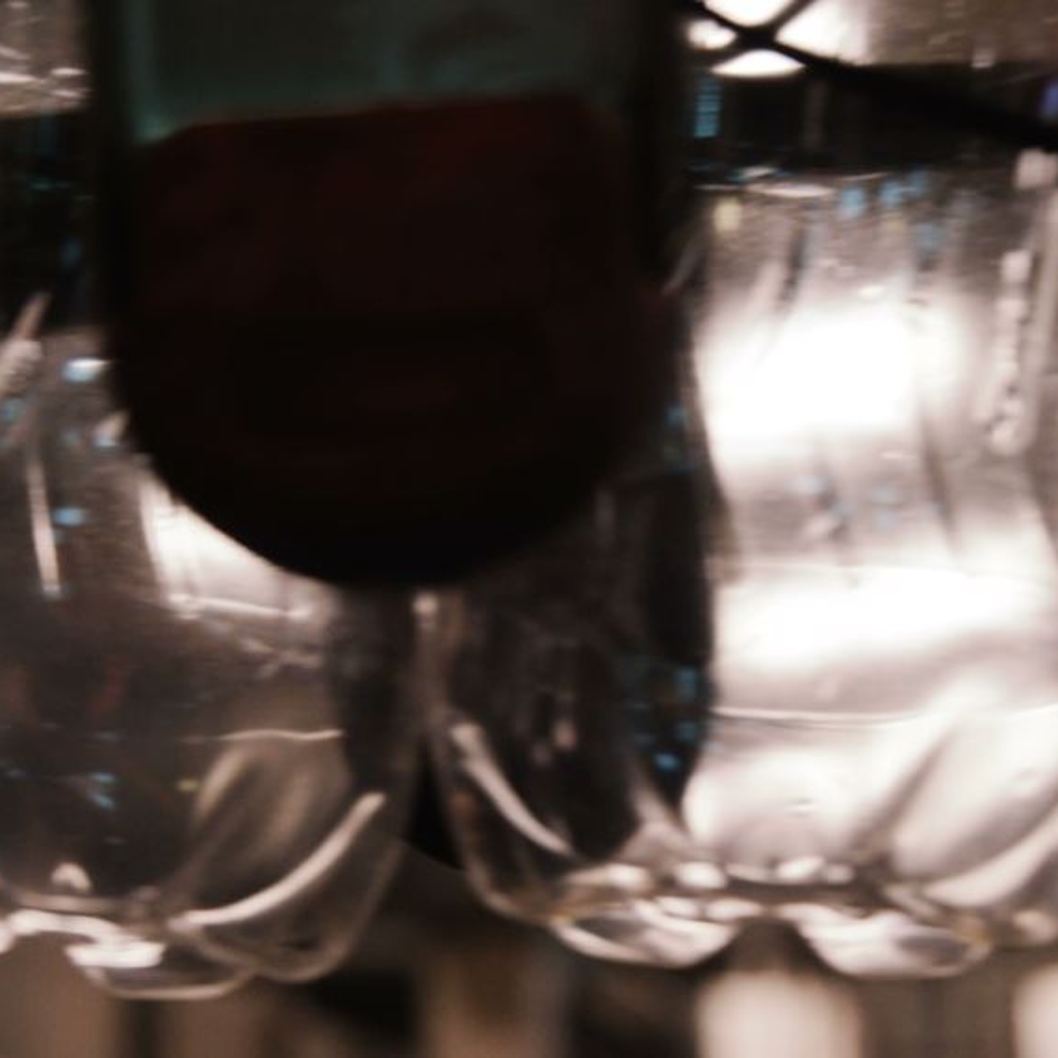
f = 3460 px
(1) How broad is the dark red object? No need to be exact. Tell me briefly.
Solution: The dark red object measures 1 inch across.
